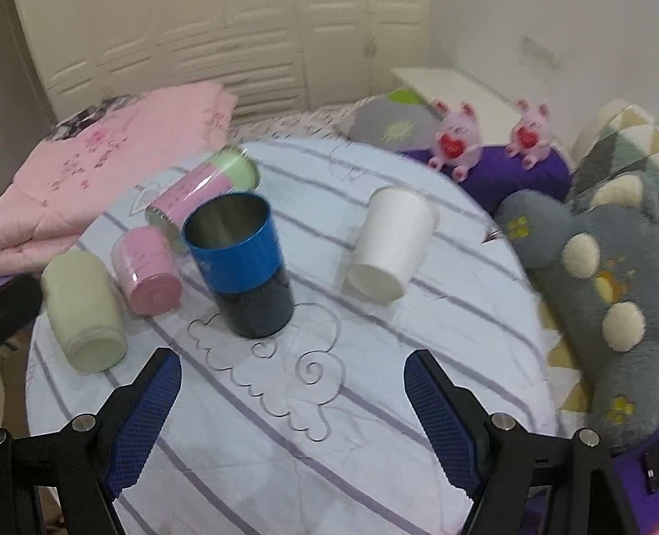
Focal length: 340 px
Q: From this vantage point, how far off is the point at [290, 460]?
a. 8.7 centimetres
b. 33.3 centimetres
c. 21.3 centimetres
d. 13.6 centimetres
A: c.
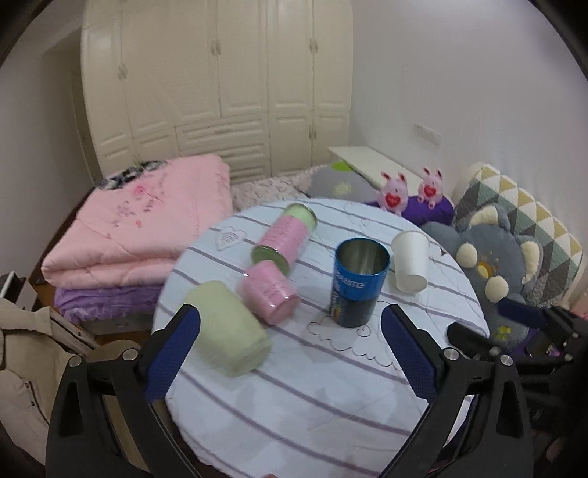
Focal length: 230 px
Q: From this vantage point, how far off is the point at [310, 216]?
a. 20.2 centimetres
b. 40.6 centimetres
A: b.
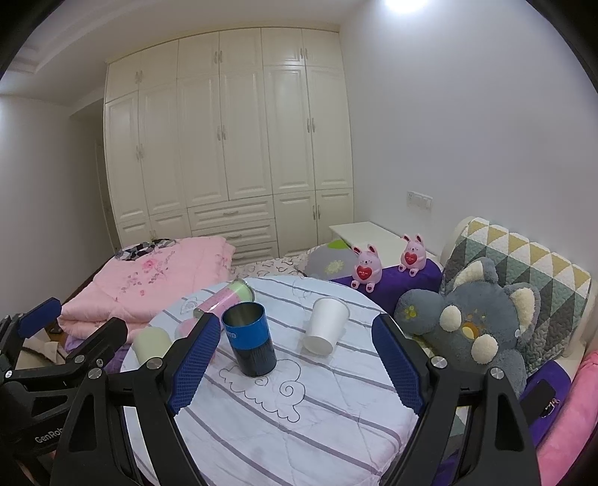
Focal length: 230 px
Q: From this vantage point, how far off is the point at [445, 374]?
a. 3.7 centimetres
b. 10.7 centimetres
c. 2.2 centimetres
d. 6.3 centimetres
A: d.
